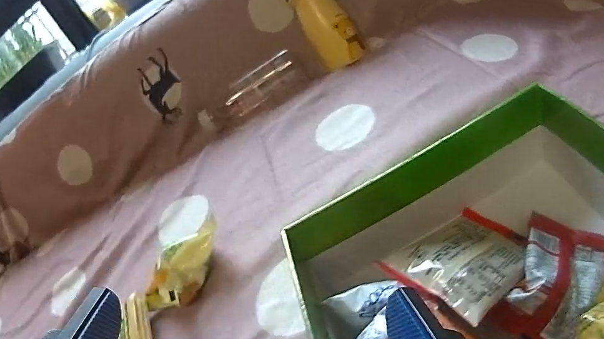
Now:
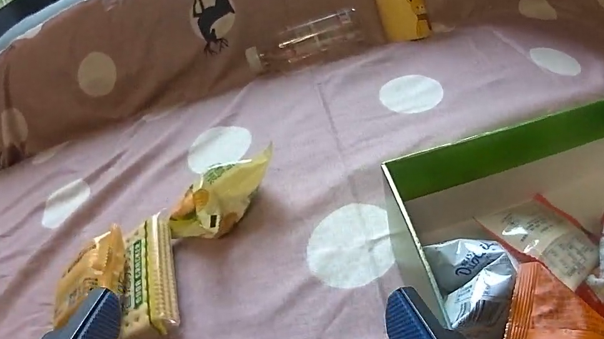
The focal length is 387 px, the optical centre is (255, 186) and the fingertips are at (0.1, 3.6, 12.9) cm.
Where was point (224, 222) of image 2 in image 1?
[186, 292]
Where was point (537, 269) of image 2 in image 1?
[437, 303]
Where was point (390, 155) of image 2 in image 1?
[317, 203]
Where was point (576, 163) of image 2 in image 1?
[506, 164]
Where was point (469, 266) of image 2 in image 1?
[367, 311]
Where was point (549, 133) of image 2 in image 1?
[474, 140]
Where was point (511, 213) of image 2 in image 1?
[421, 245]
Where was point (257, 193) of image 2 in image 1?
[212, 260]
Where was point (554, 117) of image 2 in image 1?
[473, 124]
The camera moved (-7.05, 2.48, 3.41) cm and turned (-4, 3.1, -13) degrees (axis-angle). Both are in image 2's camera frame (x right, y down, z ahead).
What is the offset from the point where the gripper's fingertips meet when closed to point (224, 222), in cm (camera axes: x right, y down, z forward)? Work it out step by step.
In image 1: (186, 292)
Lens distortion: small
Corrected for the turn = (186, 292) rotated by (4, -3.1, 13) degrees = (146, 244)
Shift in x = 146 - 224 = -78 px
Pixels from centre = 146 - 255 = -109 px
Depth = (focal length × move right - pixels from centre × move ahead) / shift = (387 × (-7.05) - (-109) × 3.41) / (-78) = (-2728.35 - (-371.69)) / (-78) = -2356.66 / (-78) = 30.2 cm
Right of the camera = (x - centre x) × depth / focal length = (224 - 255) × 30.2 / 387 = -2.4 cm
Down from the camera = (y - centre y) × depth / focal length = (222 - 186) × 30.2 / 387 = 2.8 cm
From the fingertips = (right, down, depth) - fingertips = (-2.4, 2.8, 30.2) - (0.1, 3.6, 12.9) = (-2.5, -0.8, 17.3) cm
Would the fingertips close on that exact spot? no
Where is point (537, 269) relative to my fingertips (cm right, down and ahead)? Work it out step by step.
In image 1: (437, 303)
Lens distortion: too large to triangulate
Depth by eye ≈ 13.9 cm
Right of the camera ≈ 12.9 cm
Down from the camera ≈ 3.8 cm
From the fingertips = (right, down, depth) - fingertips = (12.9, 3.8, 13.9) - (0.1, 3.6, 12.9) = (12.8, 0.2, 1.0) cm
Would the fingertips close on that exact spot? no
